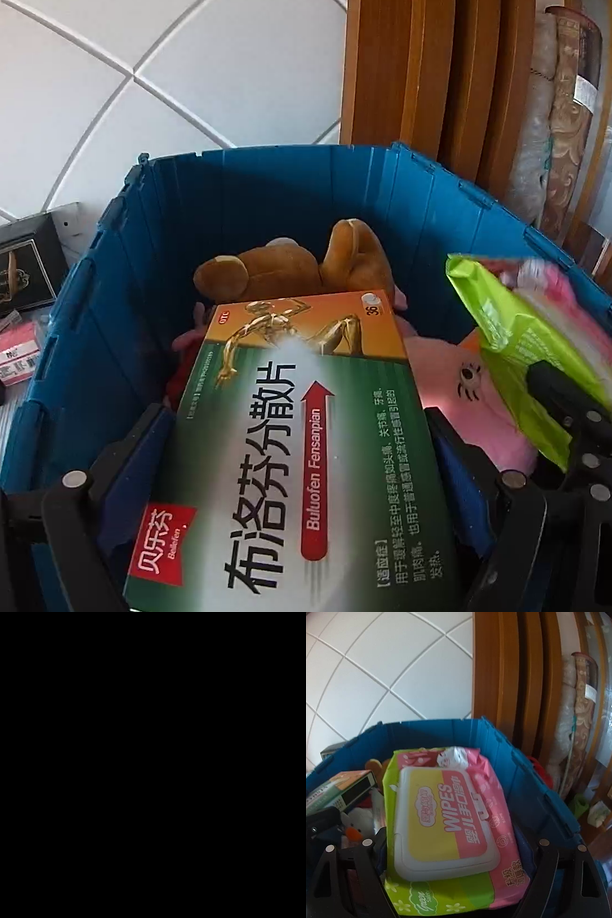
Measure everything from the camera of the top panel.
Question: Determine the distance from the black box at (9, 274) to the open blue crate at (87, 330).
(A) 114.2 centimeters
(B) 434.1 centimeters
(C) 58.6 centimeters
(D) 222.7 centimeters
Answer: C

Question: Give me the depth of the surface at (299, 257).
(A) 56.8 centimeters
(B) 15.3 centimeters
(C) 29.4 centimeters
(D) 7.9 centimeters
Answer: C

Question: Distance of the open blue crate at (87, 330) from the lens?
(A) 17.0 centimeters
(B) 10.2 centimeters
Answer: A

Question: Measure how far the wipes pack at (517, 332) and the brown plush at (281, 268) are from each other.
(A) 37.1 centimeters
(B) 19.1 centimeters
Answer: B

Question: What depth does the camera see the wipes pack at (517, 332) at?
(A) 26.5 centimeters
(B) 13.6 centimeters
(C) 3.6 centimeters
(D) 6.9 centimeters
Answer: B

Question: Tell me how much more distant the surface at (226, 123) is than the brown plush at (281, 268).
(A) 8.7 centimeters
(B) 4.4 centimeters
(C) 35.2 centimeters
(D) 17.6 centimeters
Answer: C

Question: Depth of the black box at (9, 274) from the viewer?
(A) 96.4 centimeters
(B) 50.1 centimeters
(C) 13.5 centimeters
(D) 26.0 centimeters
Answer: B

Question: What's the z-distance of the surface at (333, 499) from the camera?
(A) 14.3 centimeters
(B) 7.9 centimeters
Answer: B

